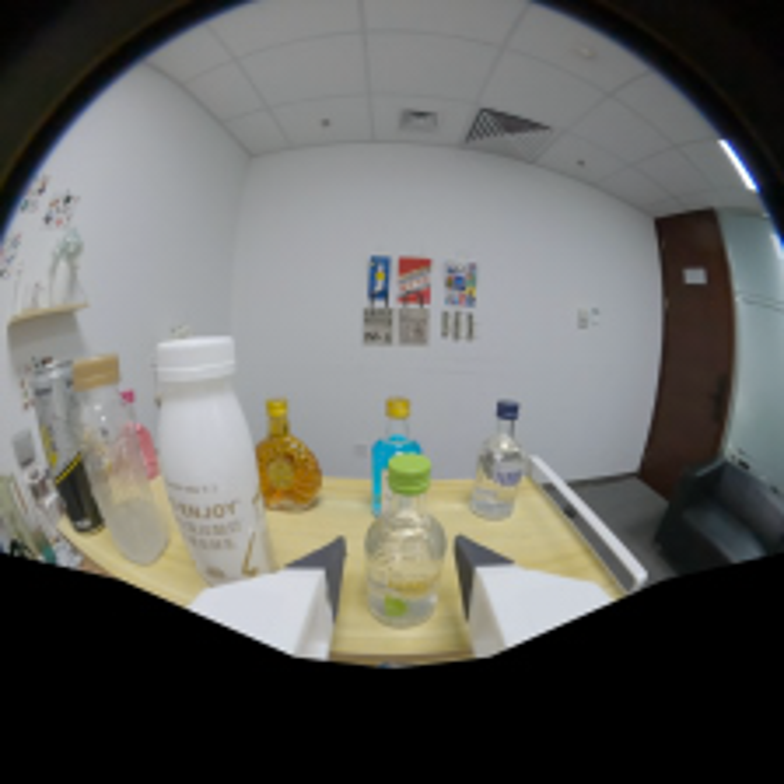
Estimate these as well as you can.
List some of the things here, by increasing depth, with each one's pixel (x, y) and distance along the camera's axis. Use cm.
clear bottle tan cap: [201, 358], 10.6 cm
white plastic bottle: [204, 442], 10.9 cm
clear bottle blue cap: [505, 407], 22.4 cm
blue liquid bottle: [397, 439], 22.8 cm
colorful wall poster: [379, 271], 178.8 cm
colorful wall poster: [414, 274], 179.8 cm
colorful wall poster: [460, 278], 180.4 cm

